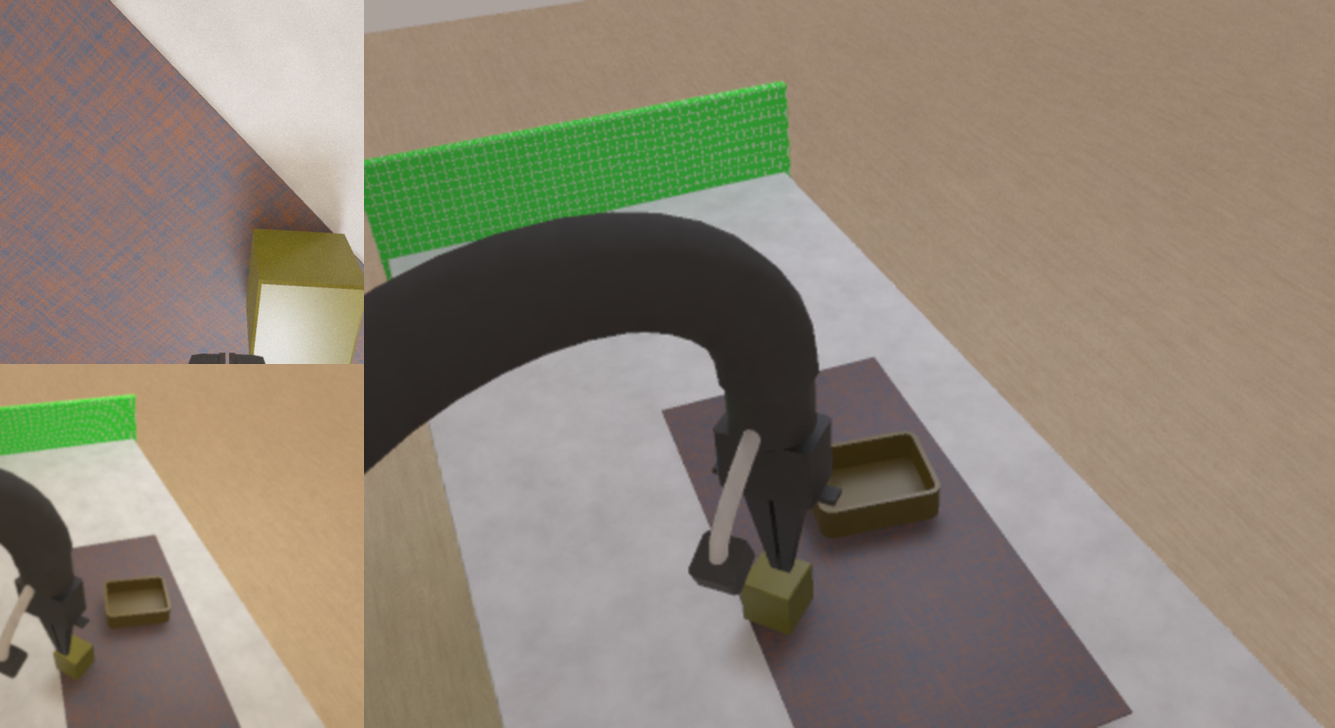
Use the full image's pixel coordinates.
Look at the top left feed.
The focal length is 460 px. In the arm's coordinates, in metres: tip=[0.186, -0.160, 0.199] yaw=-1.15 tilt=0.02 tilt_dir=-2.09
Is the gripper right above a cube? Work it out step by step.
Cube: pixel (303, 297)
Going straight down, the gripper lands at: (227, 167)
Offset right in the picture ≈ 0.036 m
Offset up in the picture ≈ -0.046 m
Picture right, in the arm's axes = (cos(yaw), sin(yaw)) = (cos(-1.15), sin(-1.15)) = (0.408, -0.913)
Picture up, in the arm's axes = (-sin(yaw), cos(yaw)) = (0.913, 0.408)
Move = offset right * picture right + offset up * picture up = 0.036 * (0.408, -0.913) + (-0.046) * (0.913, 0.408) = (-0.027, -0.052) m
New position = tip + move = (0.186, -0.160) + (-0.027, -0.052) = (0.159, -0.212) m
Length of the move = sqrt((-0.027)^2 + (-0.052)^2) = 0.059 m
Lined up (within 0.02 m)? 0.059 >= 0.02, so no
